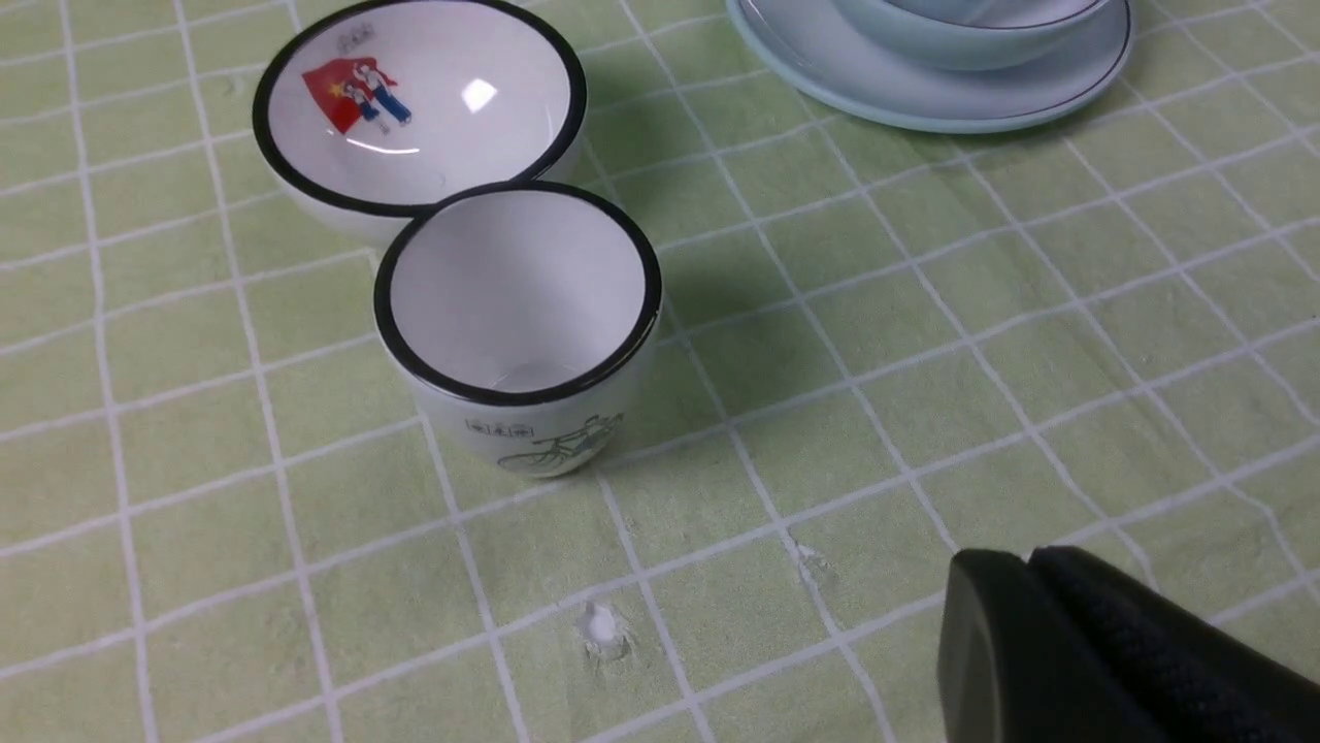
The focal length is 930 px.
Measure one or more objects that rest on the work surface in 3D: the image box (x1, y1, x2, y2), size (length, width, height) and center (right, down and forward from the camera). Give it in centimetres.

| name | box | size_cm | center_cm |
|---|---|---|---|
| white bowl | [374, 181, 663, 477] | [7.3, 7.2, 7.7] | [-3.9, -0.2, 28.1] |

